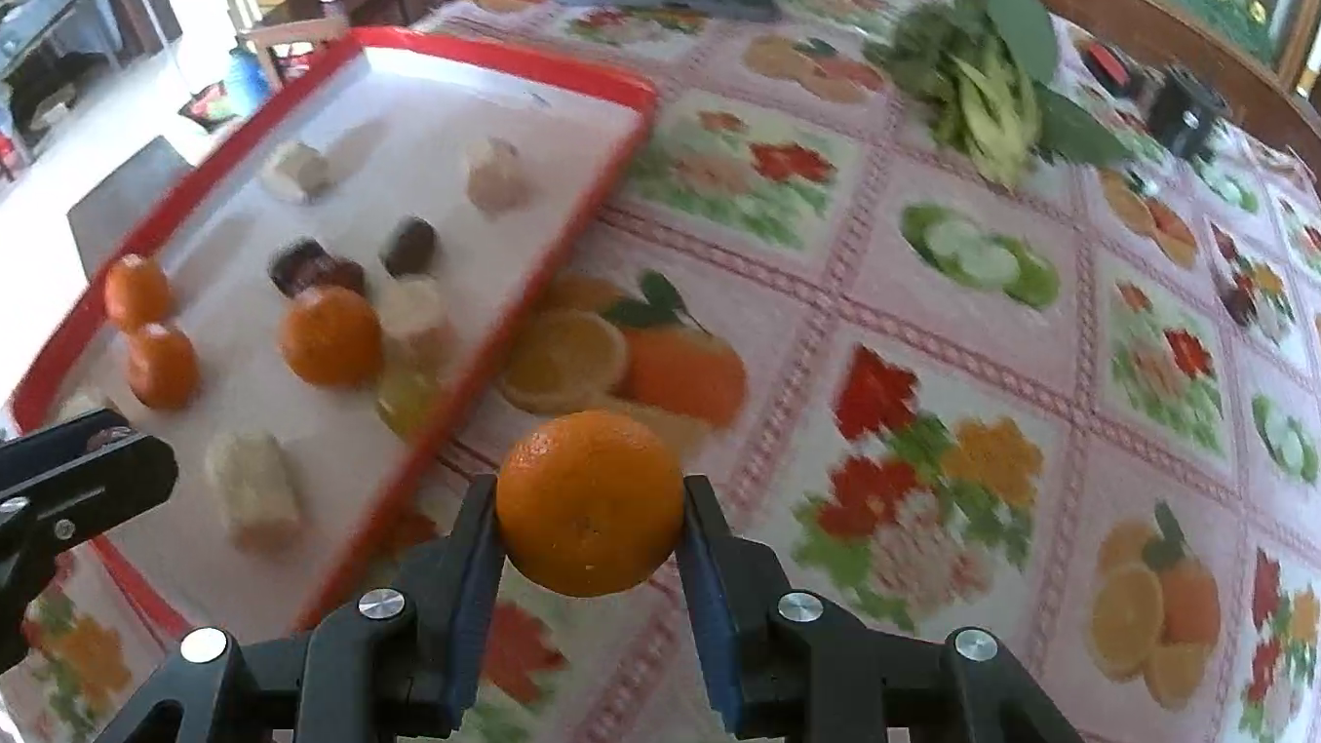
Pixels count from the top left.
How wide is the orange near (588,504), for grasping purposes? Maybe 3.3 centimeters.
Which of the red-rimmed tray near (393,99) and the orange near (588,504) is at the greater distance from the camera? Farther: the red-rimmed tray
